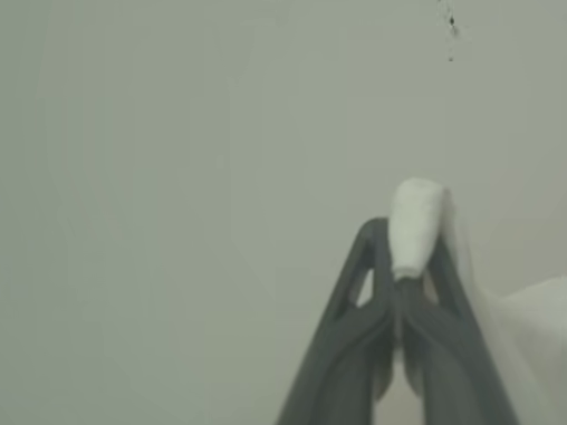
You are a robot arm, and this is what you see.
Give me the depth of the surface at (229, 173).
38.5 cm
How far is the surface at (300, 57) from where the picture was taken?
38.2 cm
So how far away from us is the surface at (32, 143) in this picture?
39.5 cm
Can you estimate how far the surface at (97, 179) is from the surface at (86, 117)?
4.1 cm
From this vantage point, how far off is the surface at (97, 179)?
38.9 cm
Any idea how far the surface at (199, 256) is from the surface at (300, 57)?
15.1 cm
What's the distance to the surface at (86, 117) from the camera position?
39.3 cm
